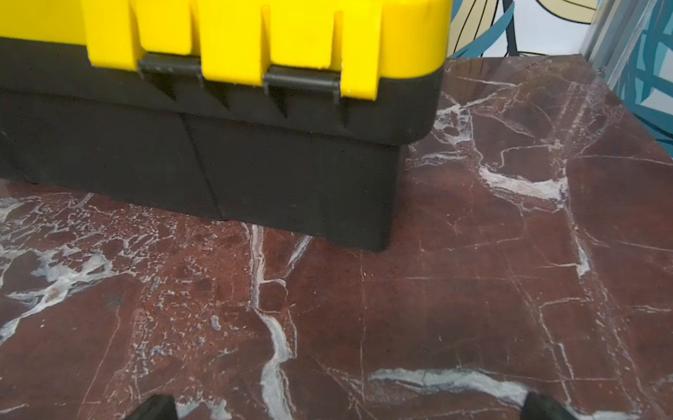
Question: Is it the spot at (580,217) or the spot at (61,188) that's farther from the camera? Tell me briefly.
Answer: Probably the spot at (61,188).

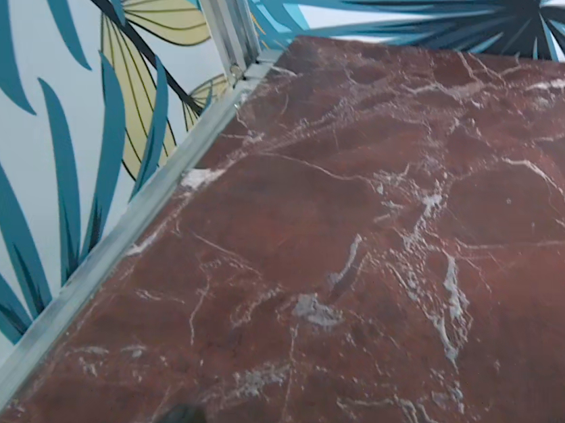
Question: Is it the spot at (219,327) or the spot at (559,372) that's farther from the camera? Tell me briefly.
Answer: Probably the spot at (219,327).

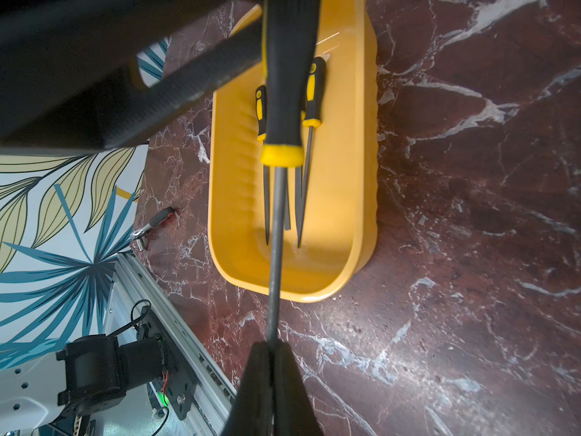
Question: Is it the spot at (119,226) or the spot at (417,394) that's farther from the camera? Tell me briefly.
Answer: Probably the spot at (119,226).

